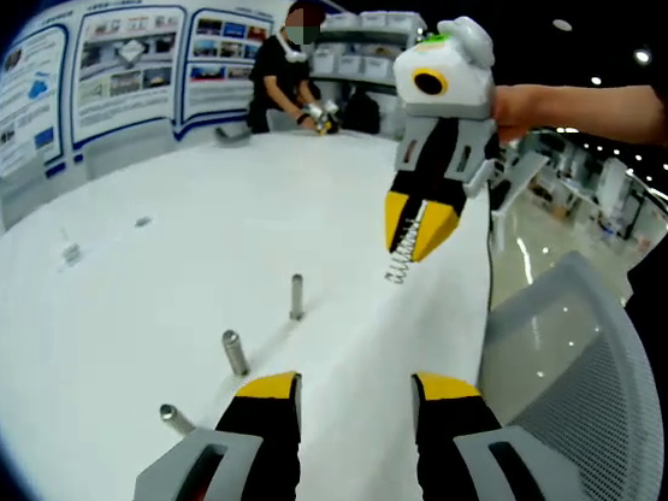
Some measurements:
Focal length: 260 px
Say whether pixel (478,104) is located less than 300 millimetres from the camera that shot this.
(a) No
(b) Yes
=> b
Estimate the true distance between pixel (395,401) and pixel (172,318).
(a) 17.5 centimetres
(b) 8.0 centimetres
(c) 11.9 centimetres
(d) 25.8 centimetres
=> d
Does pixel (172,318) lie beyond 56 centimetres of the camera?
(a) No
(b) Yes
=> a
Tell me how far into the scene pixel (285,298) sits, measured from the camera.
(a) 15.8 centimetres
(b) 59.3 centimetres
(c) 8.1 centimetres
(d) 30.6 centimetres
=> d
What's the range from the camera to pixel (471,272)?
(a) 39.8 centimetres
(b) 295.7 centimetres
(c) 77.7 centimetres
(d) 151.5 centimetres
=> a
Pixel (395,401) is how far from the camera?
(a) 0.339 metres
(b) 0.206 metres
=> b
